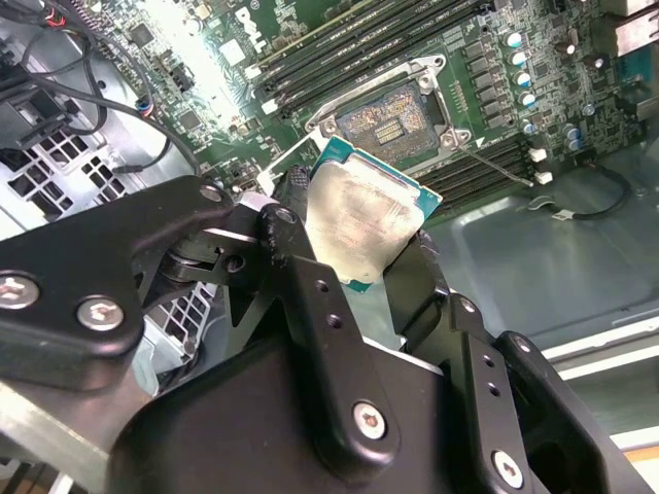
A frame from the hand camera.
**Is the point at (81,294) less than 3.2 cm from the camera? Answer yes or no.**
No.

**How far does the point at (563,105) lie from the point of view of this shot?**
27.7 cm.

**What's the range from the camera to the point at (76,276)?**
6.6 cm.

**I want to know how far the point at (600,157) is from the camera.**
29.8 cm.

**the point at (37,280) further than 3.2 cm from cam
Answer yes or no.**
Yes.

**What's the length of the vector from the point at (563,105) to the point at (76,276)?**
30.9 cm.

